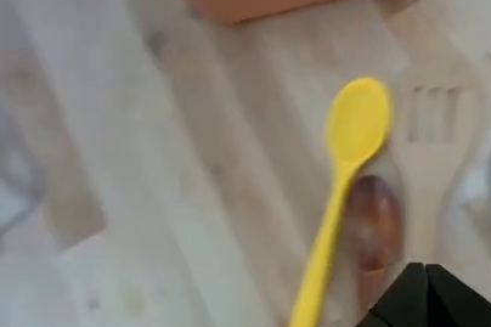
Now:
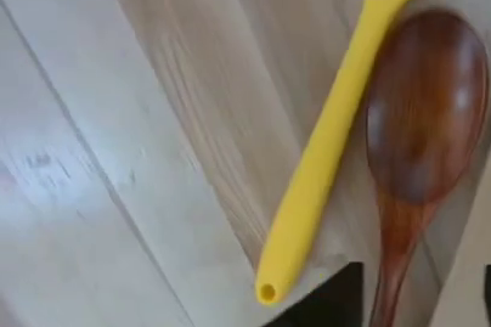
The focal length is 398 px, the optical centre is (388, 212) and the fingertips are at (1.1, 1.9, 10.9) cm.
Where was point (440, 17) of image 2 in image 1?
[366, 178]
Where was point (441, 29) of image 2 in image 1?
[368, 183]
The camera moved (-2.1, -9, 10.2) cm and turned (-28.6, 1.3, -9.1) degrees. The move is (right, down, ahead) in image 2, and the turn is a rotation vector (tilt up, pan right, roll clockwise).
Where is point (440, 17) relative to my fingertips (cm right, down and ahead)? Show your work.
Match in image 1: (366, 178)
Lens distortion: small
With the camera's turn undone = (366, 178) rotated by (28.6, -1.3, 9.1) degrees = (377, -55)
Shift in y = -55 − 17 = -72 px
Pixels from centre = -55 − 212 = -267 px
Depth = (focal length × move down − pixels from centre × move ahead) ÷ shift = (398 × (-9) − (-267) × 10.2) ÷ (-72) = (-3582 − (-2723.4)) ÷ (-72) = -858.6 ÷ (-72) = 11.9 cm
Right of the camera = (x − centre x) × depth ÷ focal length = (440 − 388) × 11.9 ÷ 398 = 1.6 cm
Down from the camera = (y − centre y) × depth ÷ focal length = (17 − 212) × 11.9 ÷ 398 = -5.8 cm
Offset = (right, down, depth) − fingertips = (1.6, -5.8, 11.9) − (1.1, 1.9, 10.9) = (0.5, -7.7, 1.0) cm
Between the fingers? no
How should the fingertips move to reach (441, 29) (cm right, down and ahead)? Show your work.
Match in image 1: (368, 183)
Lens distortion: small
With the camera's turn undone = (368, 183) rotated by (28.6, -1.3, 9.1) degrees = (378, -48)
Shift in y = -48 − 29 = -77 px
Pixels from centre = -48 − 212 = -260 px
Depth = (focal length × move down − pixels from centre × move ahead) ÷ shift = (398 × (-9) − (-260) × 10.2) ÷ (-77) = (-3582 − (-2652)) ÷ (-77) = -930 ÷ (-77) = 12.1 cm
Right of the camera = (x − centre x) × depth ÷ focal length = (441 − 388) × 12.1 ÷ 398 = 1.6 cm
Down from the camera = (y − centre y) × depth ÷ focal length = (29 − 212) × 12.1 ÷ 398 = -5.6 cm
Offset = (right, down, depth) − fingertips = (1.6, -5.6, 12.1) − (1.1, 1.9, 10.9) = (0.5, -7.5, 1.2) cm
Between the fingers? no
